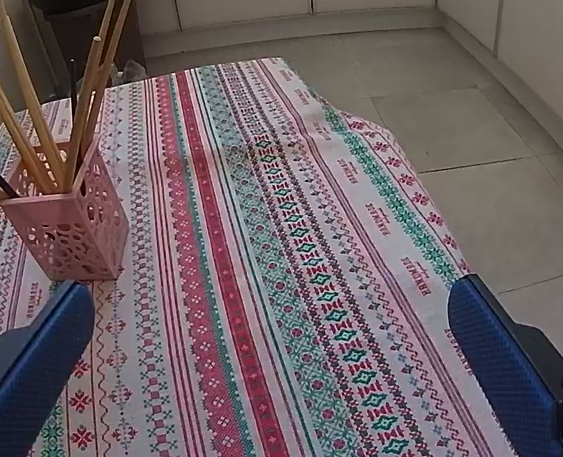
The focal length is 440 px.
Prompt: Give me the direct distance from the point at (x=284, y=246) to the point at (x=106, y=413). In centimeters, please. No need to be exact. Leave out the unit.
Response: 19

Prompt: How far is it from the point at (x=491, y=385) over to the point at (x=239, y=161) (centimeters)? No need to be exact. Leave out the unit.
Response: 38

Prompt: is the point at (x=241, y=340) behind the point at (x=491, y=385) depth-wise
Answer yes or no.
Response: Yes

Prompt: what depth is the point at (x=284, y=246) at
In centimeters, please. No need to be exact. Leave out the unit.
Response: 37

